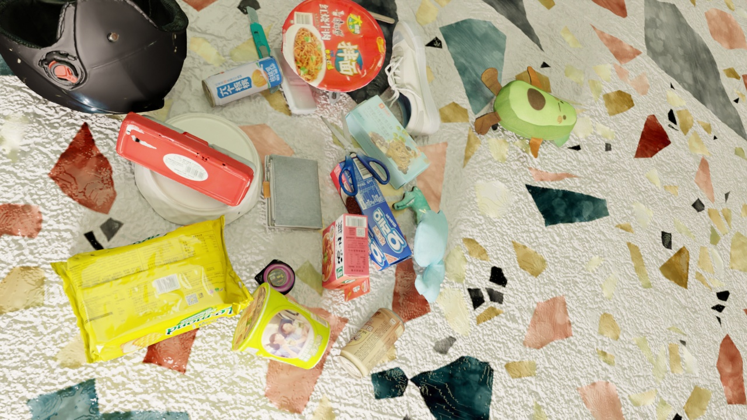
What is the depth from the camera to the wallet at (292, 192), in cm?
93.2
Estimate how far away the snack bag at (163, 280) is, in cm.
78.2
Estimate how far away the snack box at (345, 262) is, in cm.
88.9
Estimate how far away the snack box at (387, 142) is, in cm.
102.9
